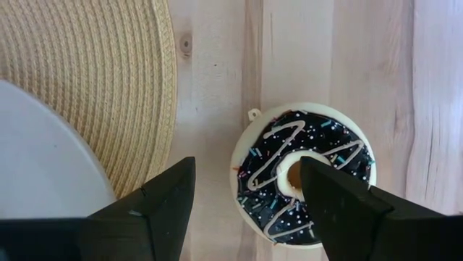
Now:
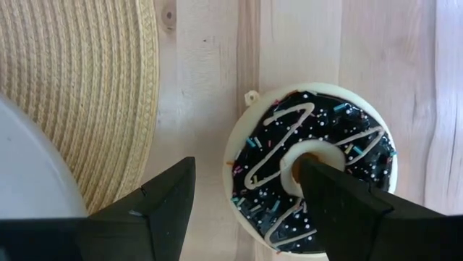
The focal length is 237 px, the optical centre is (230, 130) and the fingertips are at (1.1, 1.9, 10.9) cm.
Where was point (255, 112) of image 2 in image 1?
[257, 126]
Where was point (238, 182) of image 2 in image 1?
[242, 184]
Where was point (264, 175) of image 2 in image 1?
[263, 179]
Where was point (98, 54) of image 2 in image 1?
[126, 76]
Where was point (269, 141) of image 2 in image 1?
[268, 151]
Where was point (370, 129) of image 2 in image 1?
[351, 142]
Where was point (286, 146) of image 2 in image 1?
[282, 155]
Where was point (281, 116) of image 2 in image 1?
[277, 131]
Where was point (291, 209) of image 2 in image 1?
[285, 207]
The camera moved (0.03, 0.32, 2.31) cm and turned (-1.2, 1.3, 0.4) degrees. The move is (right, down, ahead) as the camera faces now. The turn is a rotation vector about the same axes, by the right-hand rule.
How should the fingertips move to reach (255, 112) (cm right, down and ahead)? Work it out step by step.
Same point in image 1: (257, 126)
Lens distortion: small
Corrected for the turn = (257, 126) rotated by (1.2, -1.3, -0.4) degrees = (252, 121)
Shift in y = 121 − 112 = 9 px, too small to triangulate
Depth by eye ≈ 10.6 cm
Right of the camera = (x − centre x) × depth ÷ focal length = (255 − 230) × 10.6 ÷ 237 = 1.1 cm
Down from the camera = (y − centre y) × depth ÷ focal length = (112 − 130) × 10.6 ÷ 237 = -0.8 cm
Offset = (right, down, depth) − fingertips = (1.1, -0.8, 10.6) − (1.1, 1.9, 10.9) = (0.0, -2.7, -0.3) cm
Would closing now pinch that exact spot? no
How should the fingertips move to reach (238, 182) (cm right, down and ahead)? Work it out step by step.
Same point in image 1: (242, 184)
Lens distortion: small
Corrected for the turn = (242, 184) rotated by (1.2, -1.3, -0.4) degrees = (237, 179)
Shift in y = 179 − 182 = -3 px, too small to triangulate
Depth by eye ≈ 10.3 cm
Right of the camera = (x − centre x) × depth ÷ focal length = (238 − 230) × 10.3 ÷ 237 = 0.3 cm
Down from the camera = (y − centre y) × depth ÷ focal length = (182 − 130) × 10.3 ÷ 237 = 2.3 cm
Offset = (right, down, depth) − fingertips = (0.3, 2.3, 10.3) − (1.1, 1.9, 10.9) = (-0.8, 0.4, -0.6) cm
Would closing now pinch that exact spot? yes
